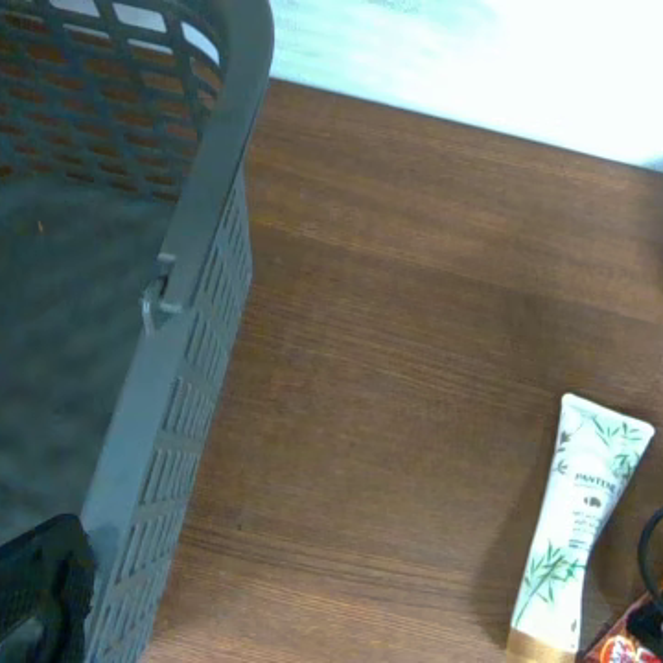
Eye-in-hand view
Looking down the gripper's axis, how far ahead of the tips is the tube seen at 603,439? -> Close to 32.7 cm.
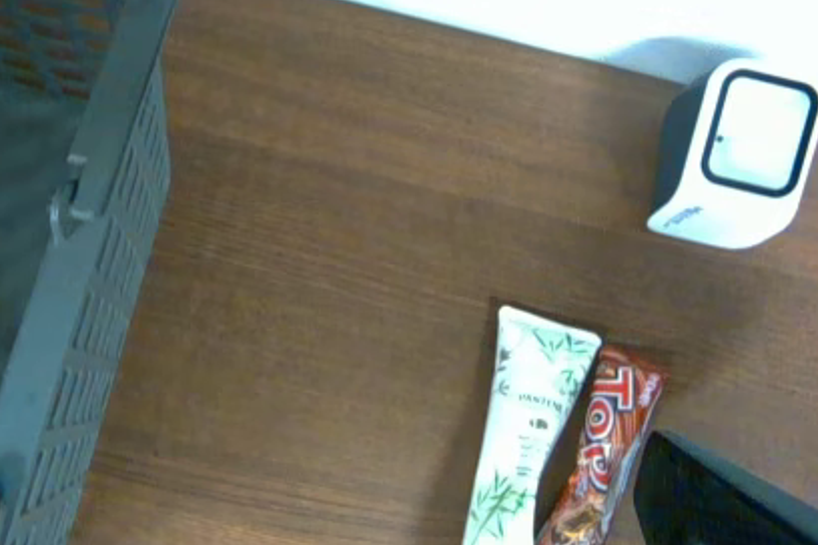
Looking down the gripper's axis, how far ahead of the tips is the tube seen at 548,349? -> Close to 33.2 cm.
